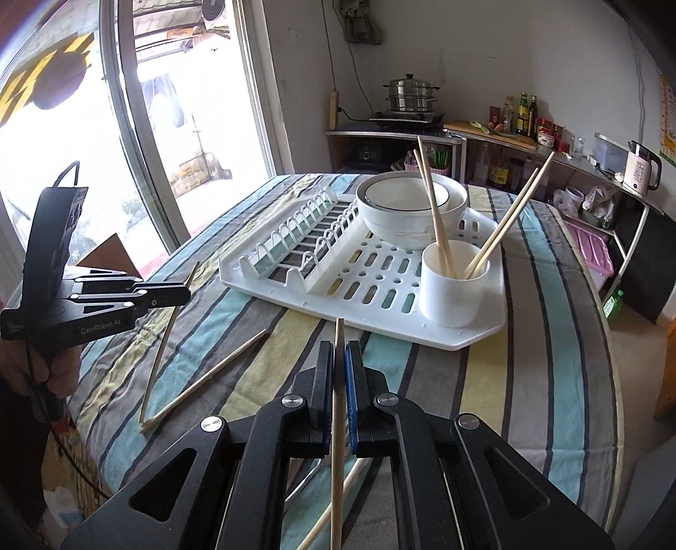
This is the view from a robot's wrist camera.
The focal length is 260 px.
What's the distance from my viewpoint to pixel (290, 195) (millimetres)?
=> 565 millimetres
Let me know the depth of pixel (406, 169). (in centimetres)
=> 118.5 centimetres
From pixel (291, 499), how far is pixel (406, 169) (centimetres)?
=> 133.3 centimetres
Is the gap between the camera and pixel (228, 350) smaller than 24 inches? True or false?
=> True
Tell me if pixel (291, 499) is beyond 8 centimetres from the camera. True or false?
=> True
